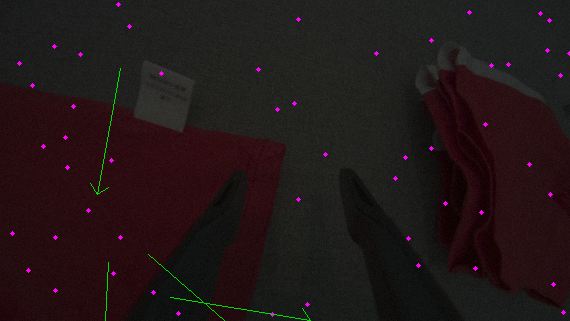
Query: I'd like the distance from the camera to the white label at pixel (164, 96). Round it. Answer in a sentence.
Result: From the viewpoint of this photo, the white label at pixel (164, 96) is 5 inches away.
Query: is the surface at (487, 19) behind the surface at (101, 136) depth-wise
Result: yep
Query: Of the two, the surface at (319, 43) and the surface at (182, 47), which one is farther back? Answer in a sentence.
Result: Of the surface at (319, 43) and the surface at (182, 47), the more remote from the camera is the surface at (319, 43).
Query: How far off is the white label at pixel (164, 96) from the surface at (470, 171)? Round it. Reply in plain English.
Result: Straight-line distance, the surface at (470, 171) to the white label at pixel (164, 96): 7 inches.
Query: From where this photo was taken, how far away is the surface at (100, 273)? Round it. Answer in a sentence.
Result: In camera coordinates, the surface at (100, 273) has a depth of 4 inches.
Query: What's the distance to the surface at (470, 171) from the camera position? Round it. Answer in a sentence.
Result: Along the camera's viewing axis, the surface at (470, 171) is 5 inches out.
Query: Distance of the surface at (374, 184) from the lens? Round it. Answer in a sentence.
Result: The surface at (374, 184) has a depth from the camera of 6 inches.
